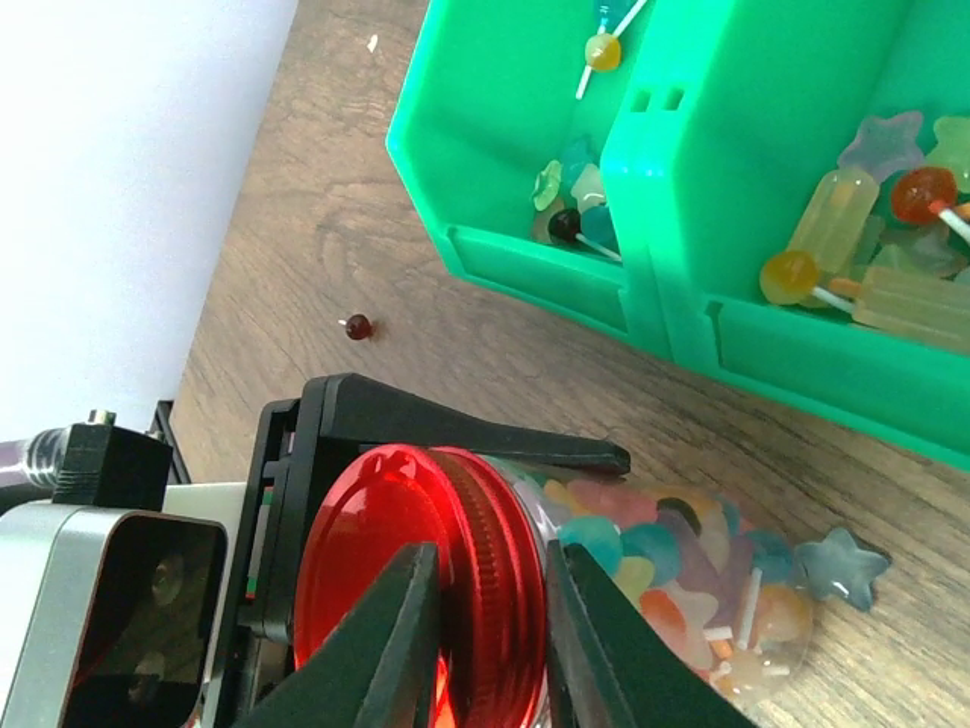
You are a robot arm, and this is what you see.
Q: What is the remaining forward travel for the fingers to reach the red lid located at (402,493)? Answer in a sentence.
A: The forward distance from the fingertips along the approach axis to the red lid located at (402,493) is 1.6 cm.
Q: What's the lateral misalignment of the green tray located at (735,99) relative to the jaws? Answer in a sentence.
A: In the left-right direction, the green tray located at (735,99) is displaced from the claw by 5.5 cm to the right.
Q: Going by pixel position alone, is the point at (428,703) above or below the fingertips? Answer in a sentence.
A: In the frame, the point at (428,703) is below the fingertips.
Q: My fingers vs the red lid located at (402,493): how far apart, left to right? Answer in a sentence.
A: The horizontal offset in the image from the tool tip to the red lid located at (402,493) is 1.6 cm to the left.
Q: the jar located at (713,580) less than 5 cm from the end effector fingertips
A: Nope
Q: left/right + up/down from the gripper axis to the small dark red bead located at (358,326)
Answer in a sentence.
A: The gripper should go 8.0 cm to the left and 6.0 cm down.
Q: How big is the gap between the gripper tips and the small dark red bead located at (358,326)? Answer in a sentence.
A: The gap between the jaw tips and the small dark red bead located at (358,326) is about 27.9 cm.
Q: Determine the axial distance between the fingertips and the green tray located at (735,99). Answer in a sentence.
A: Depth-wise, along the approach, the green tray located at (735,99) lies in front of the fingers by 7.6 cm.
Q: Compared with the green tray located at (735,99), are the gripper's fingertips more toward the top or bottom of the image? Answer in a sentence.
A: The gripper's fingertips are nearer the bottom of the image than the green tray located at (735,99).
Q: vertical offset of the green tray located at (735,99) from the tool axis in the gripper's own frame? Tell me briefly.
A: You'd move 7.0 cm up.
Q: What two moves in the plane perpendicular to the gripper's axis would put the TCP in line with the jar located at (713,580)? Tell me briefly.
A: You'd move 5.1 cm to the right and 3.0 cm down.
